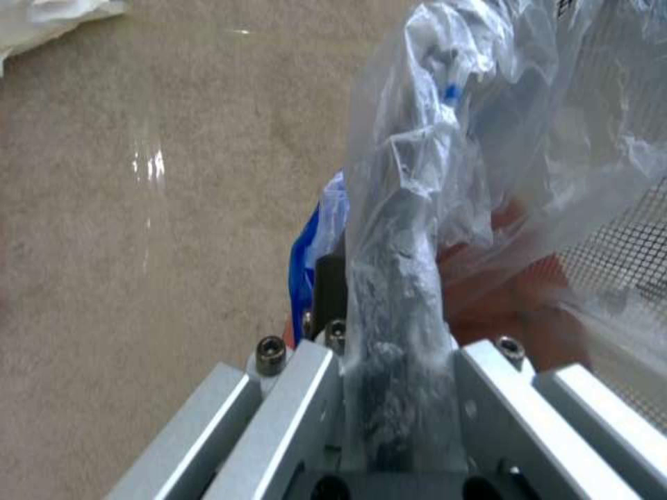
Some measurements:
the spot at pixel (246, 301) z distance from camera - 46.7cm
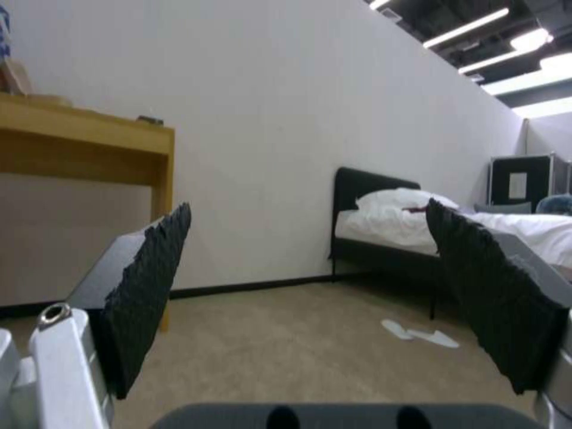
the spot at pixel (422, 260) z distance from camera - 202.5cm
